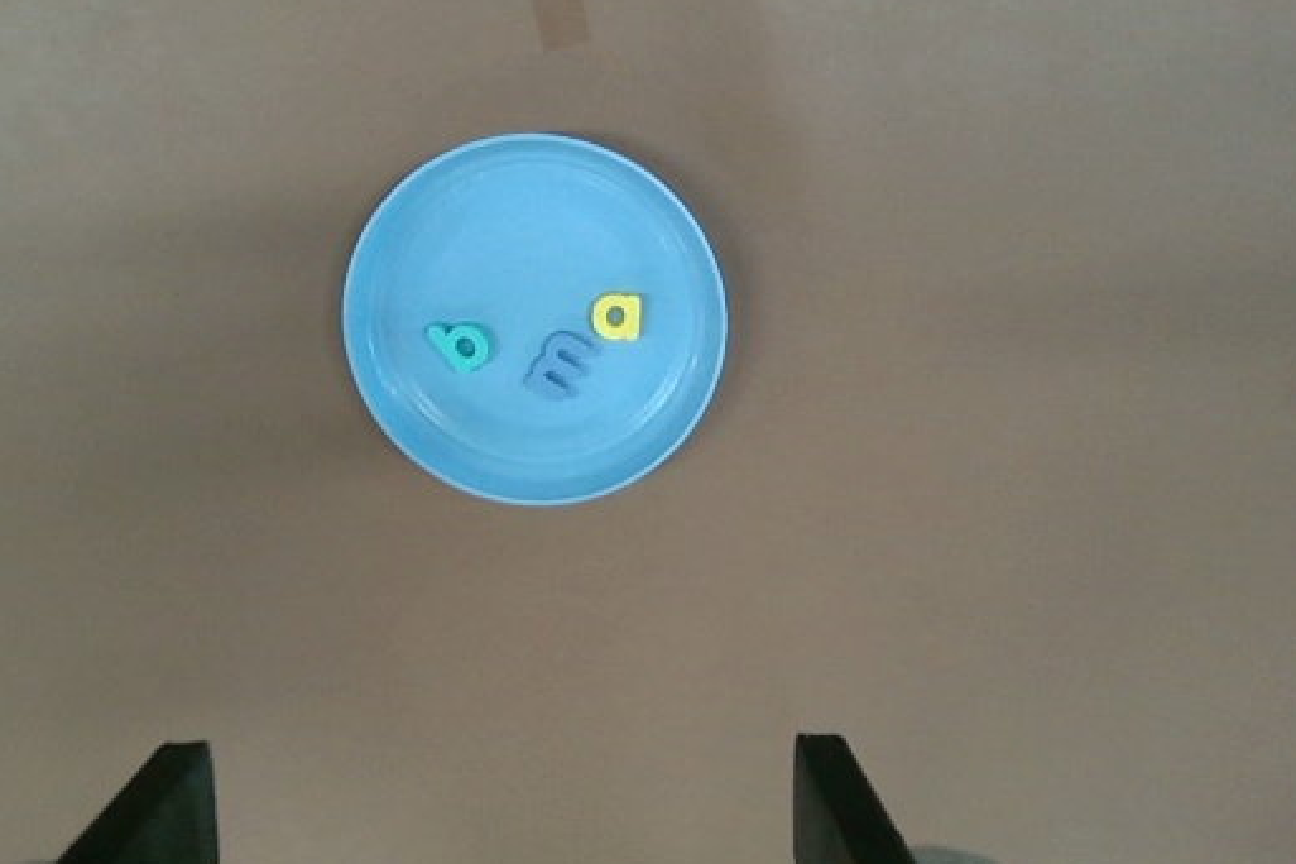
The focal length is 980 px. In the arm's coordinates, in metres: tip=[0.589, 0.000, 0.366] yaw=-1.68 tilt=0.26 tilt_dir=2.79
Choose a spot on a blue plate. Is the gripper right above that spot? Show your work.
Blue plate: pixel (516, 251)
Where the gripper would land: (594, 267)
Gap right in the picture ~ -0.040 m
Gap up in the picture ~ 0.009 m
Picture right, in the arm's axes = (cos(yaw), sin(yaw)) = (cos(-1.68), sin(-1.68)) = (-0.109, -0.994)
Picture up, in the arm's axes = (-sin(yaw), cos(yaw)) = (0.994, -0.109)
Move = gap right * picture right + gap up * picture up = -0.040 * (-0.109, -0.994) + 0.009 * (0.994, -0.109) = (0.013, 0.039) m
Target = tip + move = (0.589, 0.000) + (0.013, 0.039) = (0.602, 0.039) m
Length of the move = sqrt(0.013**2 + 0.039**2) = 0.041 m
Lined up (within 0.02 m)? 0.041 >= 0.02, so no
